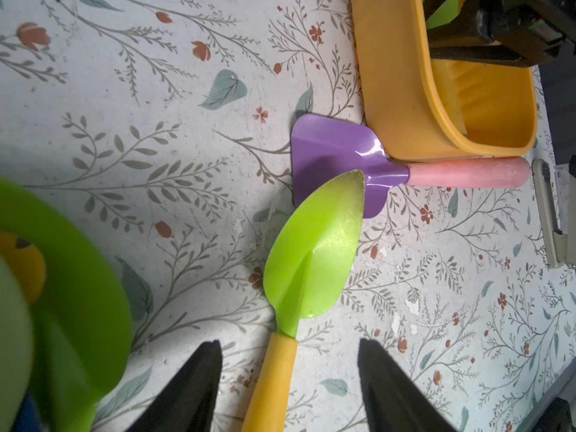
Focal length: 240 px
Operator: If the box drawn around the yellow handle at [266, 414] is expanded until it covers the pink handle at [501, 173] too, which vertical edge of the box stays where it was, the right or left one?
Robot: left
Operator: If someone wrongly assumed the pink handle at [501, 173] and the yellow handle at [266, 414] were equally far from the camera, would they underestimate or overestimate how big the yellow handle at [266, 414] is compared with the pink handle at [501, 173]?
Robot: overestimate
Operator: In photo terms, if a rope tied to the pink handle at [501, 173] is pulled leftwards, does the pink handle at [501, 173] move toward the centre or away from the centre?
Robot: toward the centre
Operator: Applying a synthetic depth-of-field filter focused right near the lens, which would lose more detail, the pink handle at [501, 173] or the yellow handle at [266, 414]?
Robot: the pink handle
